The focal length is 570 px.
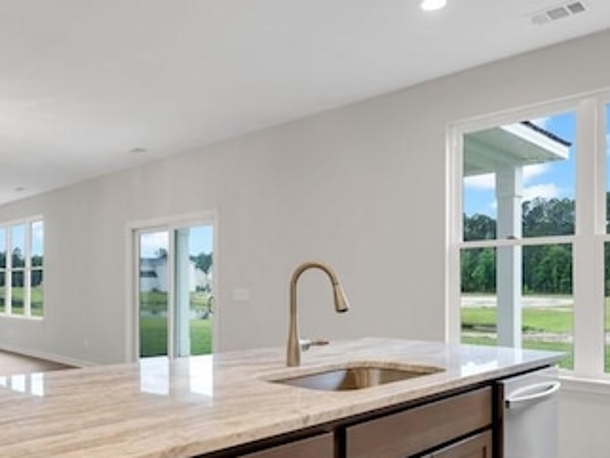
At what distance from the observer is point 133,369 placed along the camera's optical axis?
1900 millimetres

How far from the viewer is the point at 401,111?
4.63m

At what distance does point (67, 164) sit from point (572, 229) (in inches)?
216

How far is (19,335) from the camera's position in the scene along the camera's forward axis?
29.8 feet

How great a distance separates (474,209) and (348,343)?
182cm

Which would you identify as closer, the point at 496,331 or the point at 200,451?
the point at 200,451

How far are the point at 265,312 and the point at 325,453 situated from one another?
409 centimetres

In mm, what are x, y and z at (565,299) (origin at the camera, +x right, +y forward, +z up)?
(1619, 3867, -464)

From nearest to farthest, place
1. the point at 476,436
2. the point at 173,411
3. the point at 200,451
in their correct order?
the point at 200,451
the point at 173,411
the point at 476,436

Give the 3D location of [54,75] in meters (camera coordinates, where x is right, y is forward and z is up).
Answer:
(-1.80, 4.00, 1.10)

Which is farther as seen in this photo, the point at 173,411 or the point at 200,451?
the point at 173,411

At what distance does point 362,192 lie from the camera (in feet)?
15.7

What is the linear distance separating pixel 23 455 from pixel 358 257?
3922mm

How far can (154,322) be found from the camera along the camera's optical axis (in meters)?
6.81

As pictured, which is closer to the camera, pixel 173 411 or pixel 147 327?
pixel 173 411

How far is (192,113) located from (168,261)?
2.23m

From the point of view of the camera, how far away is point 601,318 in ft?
12.1

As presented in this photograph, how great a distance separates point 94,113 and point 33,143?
1324 mm

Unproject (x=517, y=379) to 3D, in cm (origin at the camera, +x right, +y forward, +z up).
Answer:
(80, 228, -58)

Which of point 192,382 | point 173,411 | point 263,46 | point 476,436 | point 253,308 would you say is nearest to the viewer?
point 173,411

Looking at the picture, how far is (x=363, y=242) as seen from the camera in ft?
15.5

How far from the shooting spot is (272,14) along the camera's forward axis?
334cm

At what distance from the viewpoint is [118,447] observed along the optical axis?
1006mm
